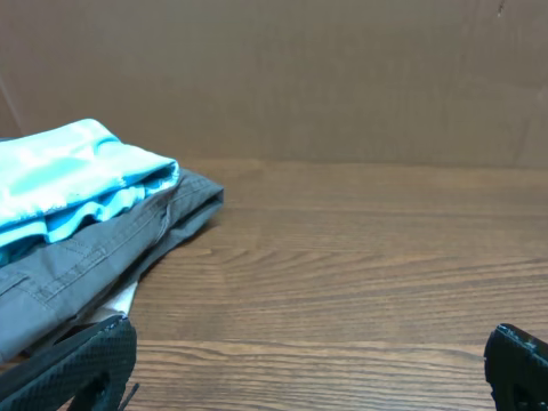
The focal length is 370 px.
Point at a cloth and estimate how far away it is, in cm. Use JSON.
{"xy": [47, 290], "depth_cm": 25.4}
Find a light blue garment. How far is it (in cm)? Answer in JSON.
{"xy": [42, 180], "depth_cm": 31.6}
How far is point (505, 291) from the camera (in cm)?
36.2
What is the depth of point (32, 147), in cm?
36.8
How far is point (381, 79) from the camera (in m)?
0.547
